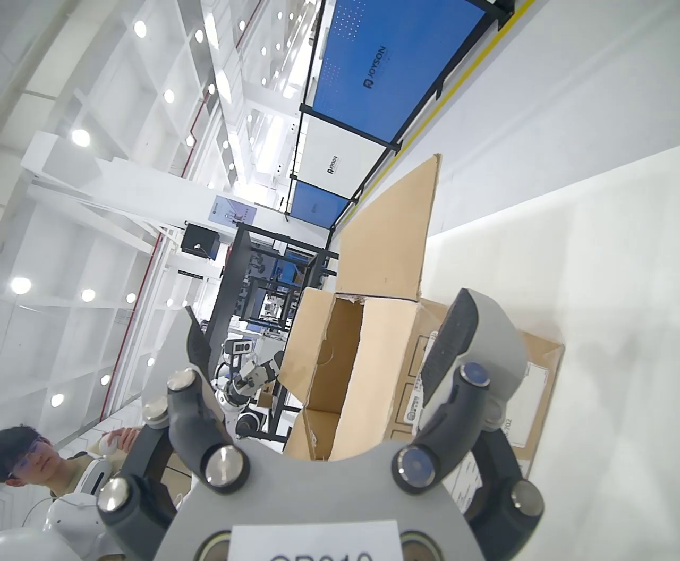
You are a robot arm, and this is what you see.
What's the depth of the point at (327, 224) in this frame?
Approximately 476.8 cm.
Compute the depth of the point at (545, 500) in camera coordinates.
Depth: 20.9 cm.
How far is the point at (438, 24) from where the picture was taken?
164.4 cm from the camera.
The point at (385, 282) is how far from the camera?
Roughly 25.9 cm.
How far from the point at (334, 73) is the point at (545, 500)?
That's roughly 291.3 cm.
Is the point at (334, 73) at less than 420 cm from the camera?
Yes.
